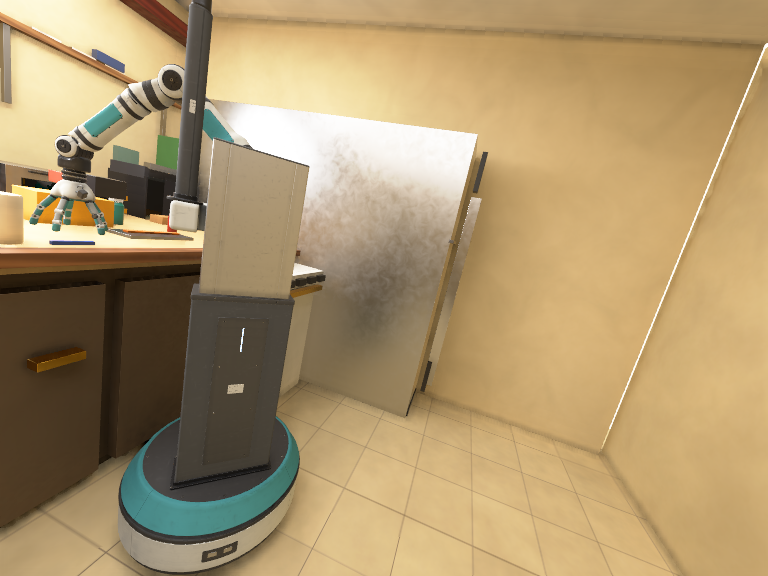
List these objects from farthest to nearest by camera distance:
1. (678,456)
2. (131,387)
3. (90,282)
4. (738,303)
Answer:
(678,456), (738,303), (131,387), (90,282)

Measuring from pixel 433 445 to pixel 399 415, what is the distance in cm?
30.7

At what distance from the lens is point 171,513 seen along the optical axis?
0.914 m

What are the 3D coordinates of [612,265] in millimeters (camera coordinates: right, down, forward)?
(1491, -147, 1940)

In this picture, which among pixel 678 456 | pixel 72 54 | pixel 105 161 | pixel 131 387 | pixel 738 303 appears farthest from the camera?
pixel 105 161

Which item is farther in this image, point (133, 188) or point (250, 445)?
point (133, 188)

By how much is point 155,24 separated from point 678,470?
4.453 meters

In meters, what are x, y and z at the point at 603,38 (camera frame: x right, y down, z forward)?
(1.333, -1.515, 1.806)

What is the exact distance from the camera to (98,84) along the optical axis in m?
2.075

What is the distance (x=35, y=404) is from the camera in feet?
3.095

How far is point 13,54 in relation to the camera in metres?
1.694

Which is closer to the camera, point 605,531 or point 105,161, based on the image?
point 605,531

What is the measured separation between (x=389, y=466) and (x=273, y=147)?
2134mm

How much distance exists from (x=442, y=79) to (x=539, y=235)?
1278 mm

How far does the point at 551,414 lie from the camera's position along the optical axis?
2159 mm

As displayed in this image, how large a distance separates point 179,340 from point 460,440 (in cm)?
172.7

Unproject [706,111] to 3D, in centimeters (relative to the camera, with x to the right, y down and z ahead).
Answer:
(186.5, -102.1, 171.9)

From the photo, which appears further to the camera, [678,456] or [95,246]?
[678,456]

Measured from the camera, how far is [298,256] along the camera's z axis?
210.7 centimetres

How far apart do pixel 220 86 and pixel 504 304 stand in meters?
2.962

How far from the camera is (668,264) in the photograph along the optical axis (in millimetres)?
1859

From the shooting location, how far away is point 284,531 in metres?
1.159

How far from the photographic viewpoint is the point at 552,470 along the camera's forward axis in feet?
6.060
